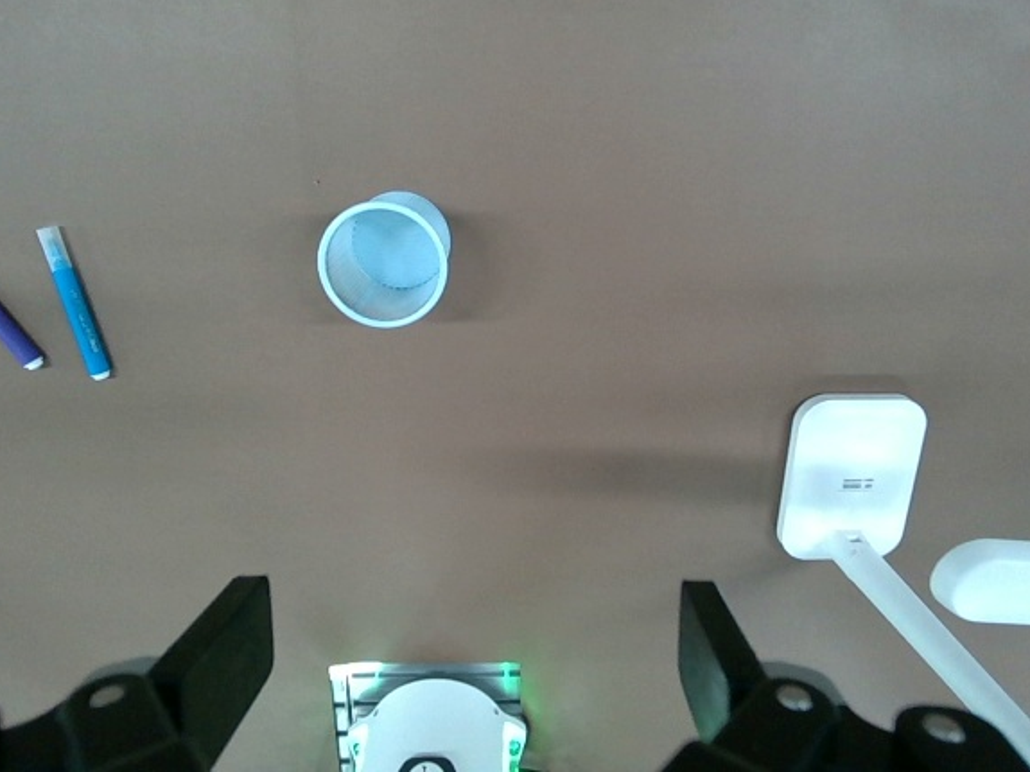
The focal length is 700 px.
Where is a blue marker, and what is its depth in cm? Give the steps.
Position in the image: (65, 277)
Edges: (47, 228), (103, 379)
Size in pixels = √((103 − 47)² + (379 − 228)²) = 161 px
Actual size ≈ 13.2 cm
Distance from the camera = focal length × actual size / size in pixels = 700 × 13.2 / 161 = 57.4 cm
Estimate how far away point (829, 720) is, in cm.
10.0
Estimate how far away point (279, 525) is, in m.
0.658
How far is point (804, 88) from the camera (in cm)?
54.6
